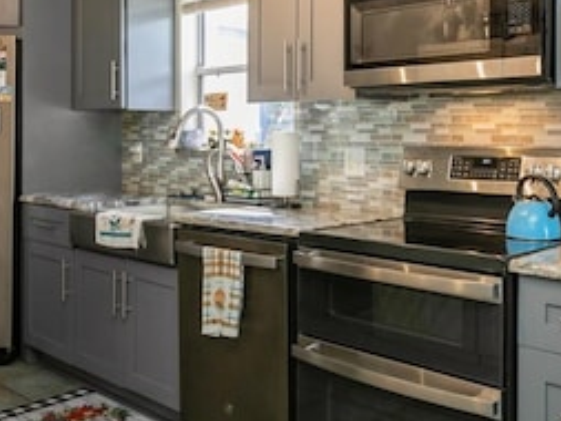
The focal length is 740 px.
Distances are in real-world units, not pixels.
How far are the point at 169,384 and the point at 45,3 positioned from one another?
89.4 inches

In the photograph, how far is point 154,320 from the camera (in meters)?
3.14

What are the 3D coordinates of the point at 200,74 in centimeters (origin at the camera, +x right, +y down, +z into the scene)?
(-43, -75, 400)

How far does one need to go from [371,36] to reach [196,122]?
167 centimetres

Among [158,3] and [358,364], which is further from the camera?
[158,3]

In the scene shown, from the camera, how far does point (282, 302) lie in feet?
8.22

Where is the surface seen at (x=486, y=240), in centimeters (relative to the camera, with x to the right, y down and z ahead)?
(62, 9, 219)

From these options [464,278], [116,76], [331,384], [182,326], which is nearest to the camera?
[464,278]

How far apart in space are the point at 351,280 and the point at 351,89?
0.76 m

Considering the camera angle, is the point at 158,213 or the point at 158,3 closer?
the point at 158,213

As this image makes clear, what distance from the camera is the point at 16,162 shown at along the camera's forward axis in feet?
13.3

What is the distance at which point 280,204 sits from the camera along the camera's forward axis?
3.31 metres

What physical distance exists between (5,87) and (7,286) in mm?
1053

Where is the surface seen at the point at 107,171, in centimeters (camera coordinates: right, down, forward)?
(-101, -24, 444)

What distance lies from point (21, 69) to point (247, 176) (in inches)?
57.2

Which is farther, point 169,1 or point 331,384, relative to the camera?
point 169,1

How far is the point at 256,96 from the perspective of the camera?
302 centimetres

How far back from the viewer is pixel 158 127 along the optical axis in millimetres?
4216

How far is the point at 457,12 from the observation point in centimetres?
221

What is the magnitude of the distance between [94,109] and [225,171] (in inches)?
41.3

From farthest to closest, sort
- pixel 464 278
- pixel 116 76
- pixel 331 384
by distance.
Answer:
pixel 116 76, pixel 331 384, pixel 464 278

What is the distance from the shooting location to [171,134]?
403cm

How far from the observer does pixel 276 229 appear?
2.52m
